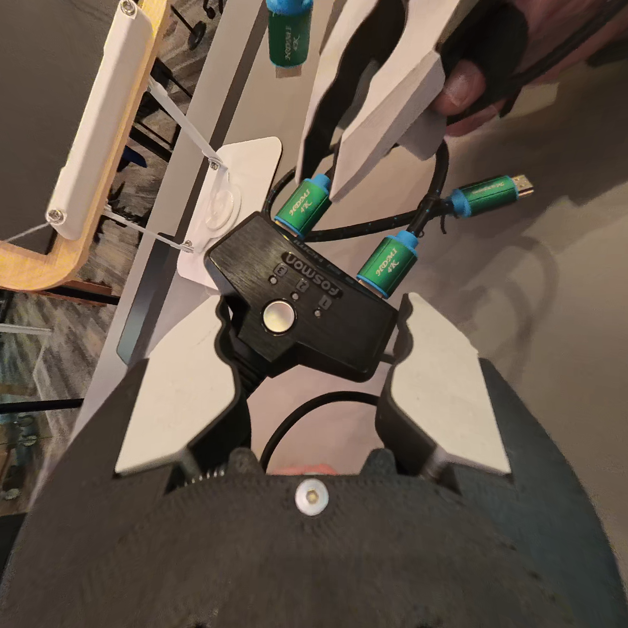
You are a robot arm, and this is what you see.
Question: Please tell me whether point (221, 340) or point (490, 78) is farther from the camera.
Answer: point (490, 78)

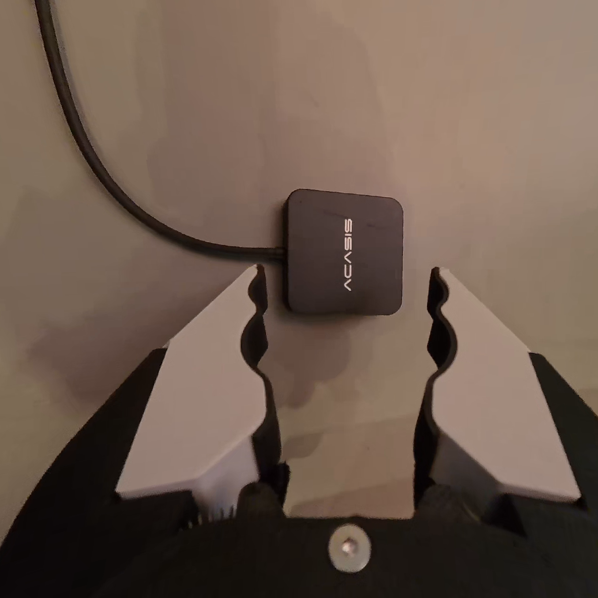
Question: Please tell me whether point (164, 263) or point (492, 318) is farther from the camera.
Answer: point (164, 263)

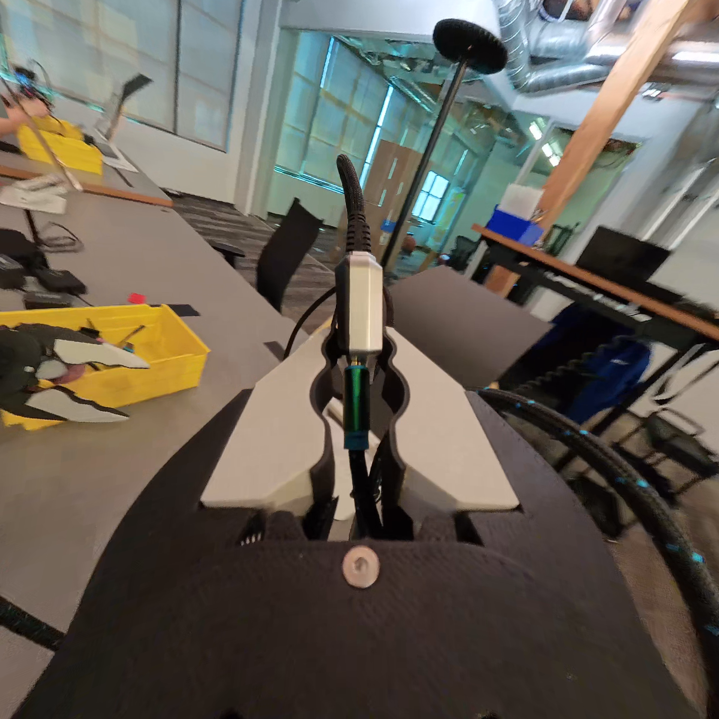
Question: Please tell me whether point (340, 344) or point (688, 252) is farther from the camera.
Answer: point (688, 252)

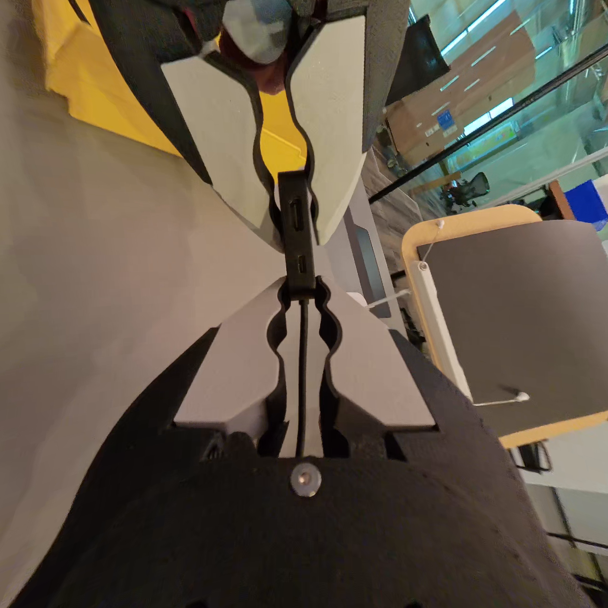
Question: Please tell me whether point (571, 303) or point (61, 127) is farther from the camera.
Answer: point (571, 303)

